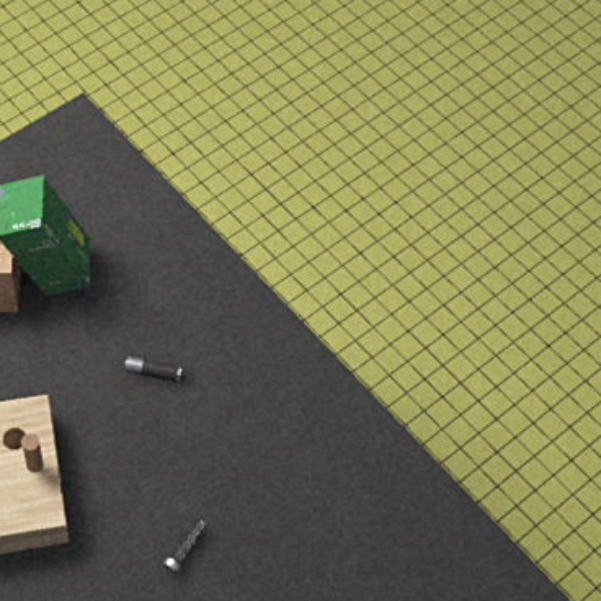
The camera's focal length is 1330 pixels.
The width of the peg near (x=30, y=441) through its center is 1.4 centimeters.
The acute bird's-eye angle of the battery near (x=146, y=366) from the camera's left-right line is 9 deg.
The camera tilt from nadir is 31 deg.
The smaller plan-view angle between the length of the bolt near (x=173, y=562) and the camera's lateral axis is 57 deg.
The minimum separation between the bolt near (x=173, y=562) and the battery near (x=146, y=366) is 13.3 centimeters.
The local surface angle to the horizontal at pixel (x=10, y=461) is 0 deg.
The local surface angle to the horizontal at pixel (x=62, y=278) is 90 deg.
